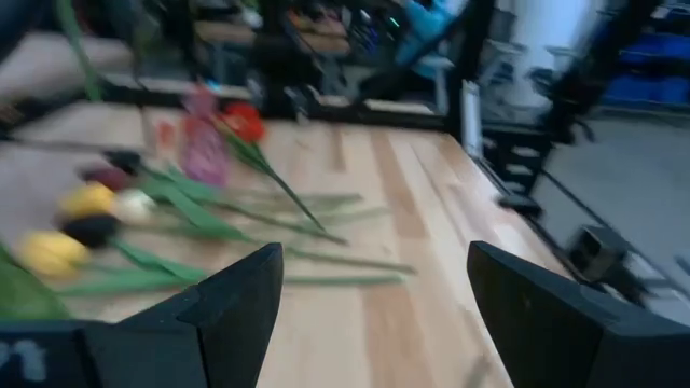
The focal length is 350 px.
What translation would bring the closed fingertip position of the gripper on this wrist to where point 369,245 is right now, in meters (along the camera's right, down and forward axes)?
(0.014, 0.033, 0.273)

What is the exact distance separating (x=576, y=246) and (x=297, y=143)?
430 millimetres

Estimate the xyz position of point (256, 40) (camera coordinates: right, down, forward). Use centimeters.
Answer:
(-16.2, -27.8, 61.6)

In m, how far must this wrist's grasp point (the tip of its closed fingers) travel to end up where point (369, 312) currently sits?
0.210

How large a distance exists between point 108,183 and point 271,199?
181 millimetres

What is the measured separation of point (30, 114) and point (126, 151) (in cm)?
25.2

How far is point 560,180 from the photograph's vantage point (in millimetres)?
2736

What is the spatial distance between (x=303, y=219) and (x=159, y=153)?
0.868ft

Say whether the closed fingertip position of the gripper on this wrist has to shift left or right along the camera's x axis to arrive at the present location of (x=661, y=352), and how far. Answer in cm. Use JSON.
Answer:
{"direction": "right", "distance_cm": 3.4}

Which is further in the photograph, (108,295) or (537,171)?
(537,171)

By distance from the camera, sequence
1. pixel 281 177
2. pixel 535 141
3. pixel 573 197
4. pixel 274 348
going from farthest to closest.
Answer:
pixel 573 197 > pixel 535 141 > pixel 281 177 > pixel 274 348

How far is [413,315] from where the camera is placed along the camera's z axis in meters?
0.304

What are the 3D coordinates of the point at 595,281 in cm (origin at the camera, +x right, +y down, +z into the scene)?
(24.8, 8.5, 34.5)

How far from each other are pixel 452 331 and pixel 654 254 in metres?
2.386

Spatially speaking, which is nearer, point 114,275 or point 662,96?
point 114,275

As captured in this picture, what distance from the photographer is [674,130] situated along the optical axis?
14.334ft

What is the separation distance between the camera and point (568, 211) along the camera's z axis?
233.3cm

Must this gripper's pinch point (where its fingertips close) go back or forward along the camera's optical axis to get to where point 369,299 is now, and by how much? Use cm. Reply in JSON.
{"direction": "forward", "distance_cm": 20.6}

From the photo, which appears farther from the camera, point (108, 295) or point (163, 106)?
point (163, 106)

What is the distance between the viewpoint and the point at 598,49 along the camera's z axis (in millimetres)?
624

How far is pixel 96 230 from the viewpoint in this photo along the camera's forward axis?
306 mm

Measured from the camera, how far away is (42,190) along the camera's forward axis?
40.2 centimetres

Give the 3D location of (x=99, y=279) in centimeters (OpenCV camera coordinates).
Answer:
(-21.3, 7.1, 29.8)

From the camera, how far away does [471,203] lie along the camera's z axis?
0.490 meters

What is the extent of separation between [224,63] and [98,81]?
1274mm

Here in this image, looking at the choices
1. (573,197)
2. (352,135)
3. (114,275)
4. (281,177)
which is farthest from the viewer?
(573,197)

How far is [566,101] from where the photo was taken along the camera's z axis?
28.05 inches
